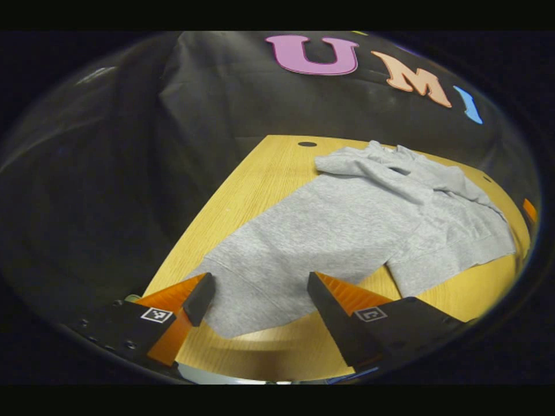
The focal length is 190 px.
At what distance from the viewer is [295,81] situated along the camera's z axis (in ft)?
1.79

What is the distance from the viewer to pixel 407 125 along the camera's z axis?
593 mm

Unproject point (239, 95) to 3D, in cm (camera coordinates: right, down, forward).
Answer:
(-13.7, -50.6, 58.8)

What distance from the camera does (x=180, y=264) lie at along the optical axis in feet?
0.59

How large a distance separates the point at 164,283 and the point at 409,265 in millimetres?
271

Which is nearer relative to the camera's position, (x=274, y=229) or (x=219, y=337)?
(x=219, y=337)

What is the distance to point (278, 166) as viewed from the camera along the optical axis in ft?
1.29

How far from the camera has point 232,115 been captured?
64.7 centimetres

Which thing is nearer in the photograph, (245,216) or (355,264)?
(355,264)

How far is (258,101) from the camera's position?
24.05 inches

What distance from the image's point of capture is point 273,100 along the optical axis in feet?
1.99

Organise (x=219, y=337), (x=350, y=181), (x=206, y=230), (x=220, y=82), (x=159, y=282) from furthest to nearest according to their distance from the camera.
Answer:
(x=220, y=82) > (x=350, y=181) > (x=206, y=230) > (x=159, y=282) > (x=219, y=337)

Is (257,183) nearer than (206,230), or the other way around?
(206,230)

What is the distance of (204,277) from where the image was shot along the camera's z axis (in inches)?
5.26

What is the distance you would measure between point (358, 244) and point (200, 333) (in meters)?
0.19

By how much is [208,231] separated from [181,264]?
6.1cm

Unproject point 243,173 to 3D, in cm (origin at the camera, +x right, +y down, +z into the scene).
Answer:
(-6.8, -8.1, 36.5)

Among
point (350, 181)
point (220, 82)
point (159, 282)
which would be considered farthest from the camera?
point (220, 82)

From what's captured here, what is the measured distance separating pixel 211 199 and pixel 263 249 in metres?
0.15

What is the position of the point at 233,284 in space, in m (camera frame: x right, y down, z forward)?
(-0.039, 0.080, 0.152)

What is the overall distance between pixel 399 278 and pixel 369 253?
0.05m

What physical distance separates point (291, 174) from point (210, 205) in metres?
0.17

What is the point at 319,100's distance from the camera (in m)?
0.59
